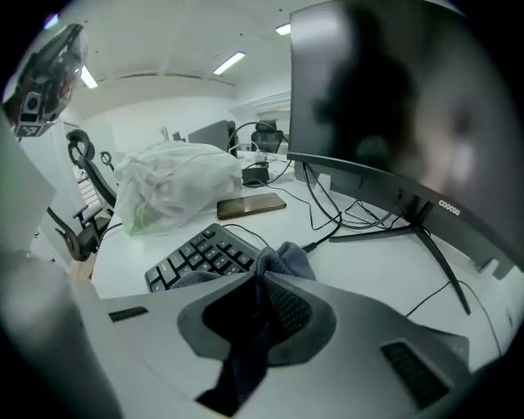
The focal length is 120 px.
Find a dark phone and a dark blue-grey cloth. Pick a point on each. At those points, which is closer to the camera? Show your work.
Dark phone: at (255, 204), depth ≈ 28.4 cm
Dark blue-grey cloth: at (272, 262), depth ≈ 11.0 cm
Compare the depths: 11.0 < 28.4
Closer to the camera: dark blue-grey cloth
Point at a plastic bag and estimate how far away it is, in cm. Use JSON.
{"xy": [168, 182], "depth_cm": 19.9}
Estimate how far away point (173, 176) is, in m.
0.203
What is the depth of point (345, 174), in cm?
28.1
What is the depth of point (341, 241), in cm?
18.5
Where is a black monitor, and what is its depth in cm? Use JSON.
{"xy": [215, 134], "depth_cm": 63.7}
